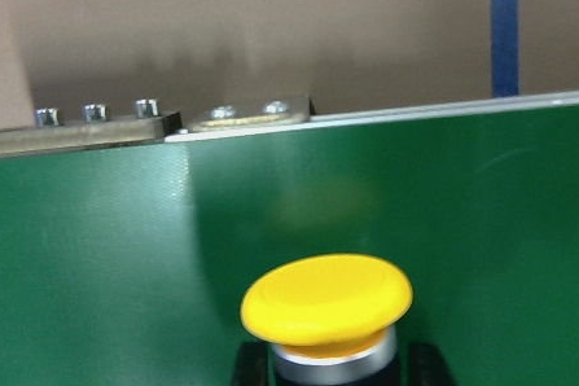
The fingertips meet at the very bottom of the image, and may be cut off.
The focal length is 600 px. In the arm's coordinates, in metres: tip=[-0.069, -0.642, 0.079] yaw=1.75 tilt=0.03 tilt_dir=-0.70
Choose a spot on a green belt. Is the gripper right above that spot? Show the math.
Green belt: at (530, 237)
Where the gripper would land: (344, 352)
Offset right in the image ≈ 0.052 m
Offset up in the image ≈ 0.034 m
Image right, in the arm's axes = (cos(yaw), sin(yaw)) = (cos(1.75), sin(1.75)) = (-0.178, 0.984)
Image up, in the arm's axes = (-sin(yaw), cos(yaw)) = (-0.984, -0.178)
Move = offset right · image right + offset up · image up = 0.052 · (-0.178, 0.984) + 0.034 · (-0.984, -0.178) = (-0.043, 0.045) m
New position = tip + move = (-0.069, -0.642) + (-0.043, 0.045) = (-0.112, -0.597) m
Distance to move = √((-0.043)² + 0.045²) = 0.062 m
Lined up (within 0.02 m)? 0.062 ≥ 0.02, so no
